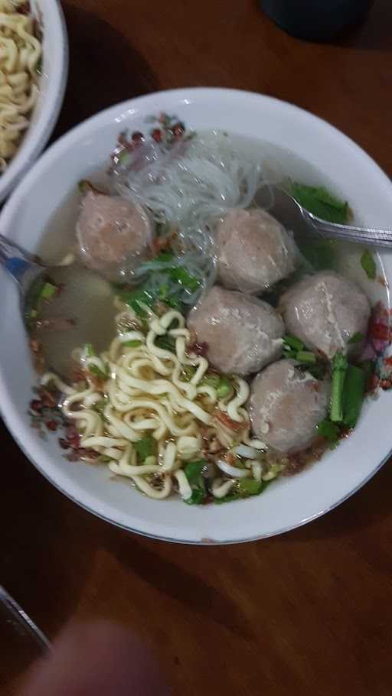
Distance between the meatball near column 287, row 407 and the chopped green onion near column 338, row 386 please
Use cm. A rough figure will do. Tell me briefly.
Straight line: 2 centimetres.
How far away does the meatball near column 287, row 407 sit from the point where this was shot? Use cm. A rough figure will do. Tell me briefly.
37 centimetres or so.
From the camera, how far is the yellow noodle in bowl near column 161, row 411? Use cm. A rough figure will do. Tell me briefly.
Approximately 39 centimetres.
In this image, is the chopped green onion near column 338, row 386 over 90 centimetres away from the camera? Write 1 for yes and 0 for no.
0
Estimate depth: point column 325, row 241. Use cm. A rough figure will do. Answer in a sentence.
Point column 325, row 241 sits about 40 centimetres away.
Point column 296, row 573 to the yellow noodle in bowl near column 161, row 411, how far? Use cm. A rough figure will do. Tell me briefly.
Best guess: 9 centimetres.
How far from point column 325, row 241 is point column 238, row 401? Use cm. A rough figure will do. Tell me briefly.
Around 8 centimetres.
